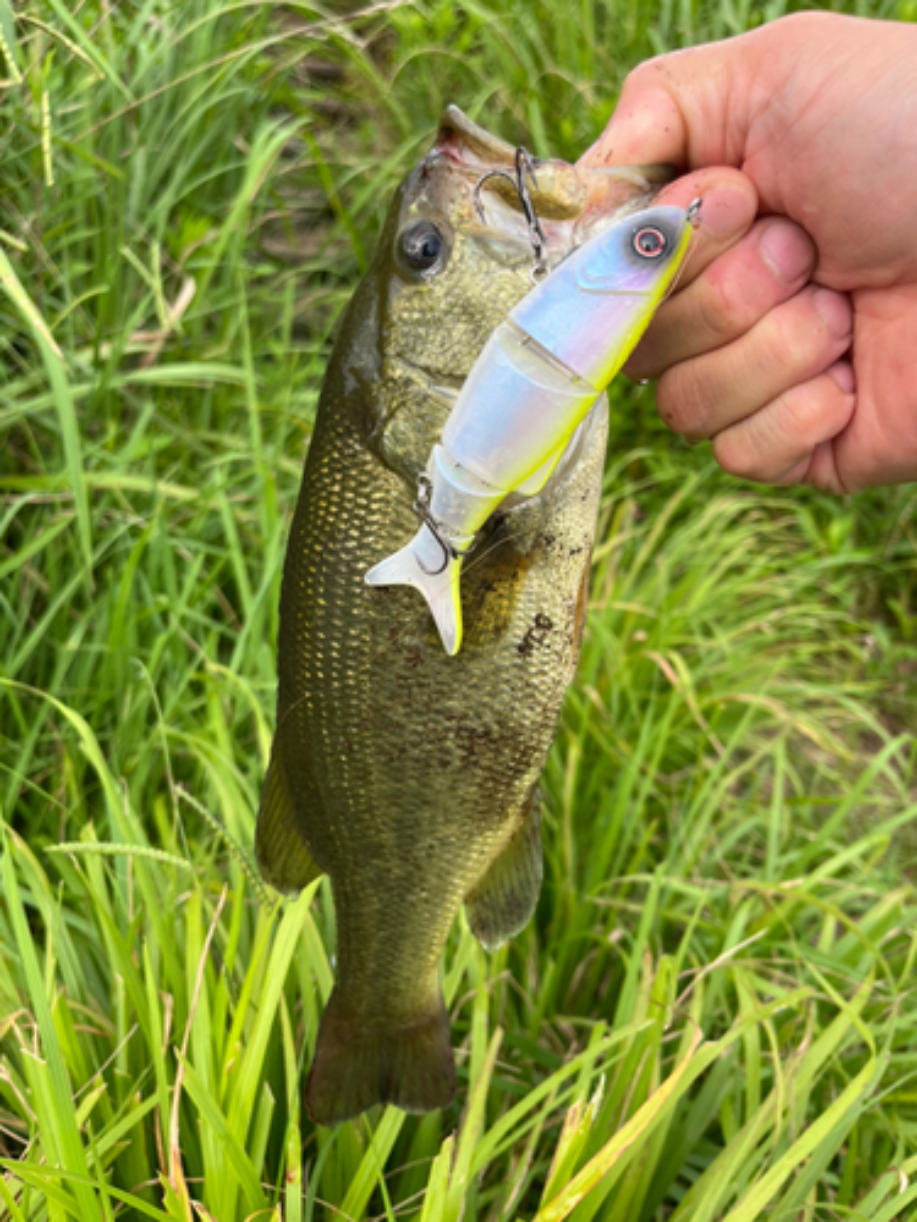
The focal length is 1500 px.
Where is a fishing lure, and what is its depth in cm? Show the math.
Position in the image: (534, 397)
Edges: (407, 582), (661, 206)
Apparent size = sqrt((661 - 407)^2 + (582 - 206)^2) = 454 px
True size: about 11.3 cm
Depth = focal length * true size / apparent size = 1500 * 11.3 / 454 = 37.3 cm
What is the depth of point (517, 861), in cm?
48.5
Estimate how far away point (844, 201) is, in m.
0.503
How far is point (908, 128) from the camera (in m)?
0.486
